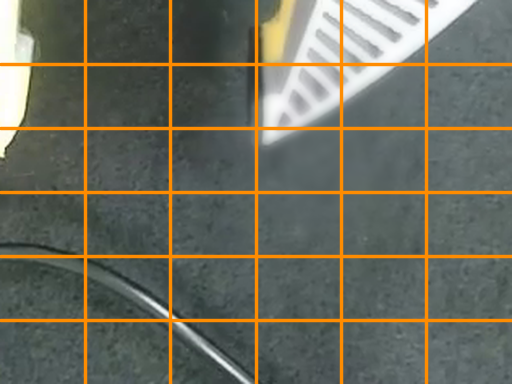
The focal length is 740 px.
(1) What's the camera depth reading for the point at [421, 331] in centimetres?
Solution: It's 14.7 cm away.
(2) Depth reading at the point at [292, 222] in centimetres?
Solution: Roughly 14.3 cm from the viewpoint.
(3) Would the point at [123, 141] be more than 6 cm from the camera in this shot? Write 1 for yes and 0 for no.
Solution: 1
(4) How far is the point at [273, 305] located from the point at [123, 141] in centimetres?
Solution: Approximately 4.3 cm.
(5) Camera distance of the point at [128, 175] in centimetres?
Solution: Maybe 13.8 cm.
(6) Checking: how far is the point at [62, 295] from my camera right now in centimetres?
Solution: Maybe 13.8 cm.
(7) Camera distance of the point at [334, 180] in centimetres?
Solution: Around 14.3 cm.
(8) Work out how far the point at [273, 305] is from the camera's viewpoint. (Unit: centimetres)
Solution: I'd say 14.3 cm.
